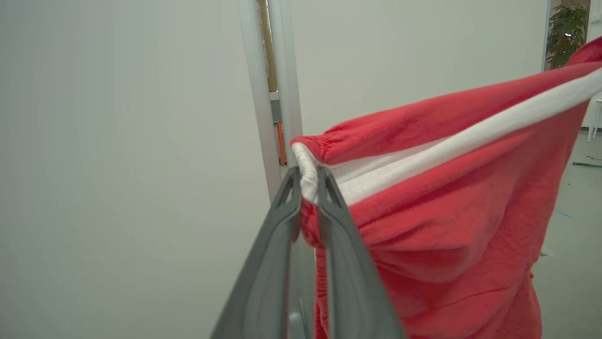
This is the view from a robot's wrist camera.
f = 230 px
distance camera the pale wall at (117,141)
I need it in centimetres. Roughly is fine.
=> Approx. 36 centimetres.
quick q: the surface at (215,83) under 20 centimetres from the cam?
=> Nope.
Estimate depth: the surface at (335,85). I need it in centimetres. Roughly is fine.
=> Approx. 46 centimetres.
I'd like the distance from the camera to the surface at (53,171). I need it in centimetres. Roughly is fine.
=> Approx. 33 centimetres.
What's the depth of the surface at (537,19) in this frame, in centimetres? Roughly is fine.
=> Approx. 61 centimetres.
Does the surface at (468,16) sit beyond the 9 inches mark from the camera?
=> Yep.
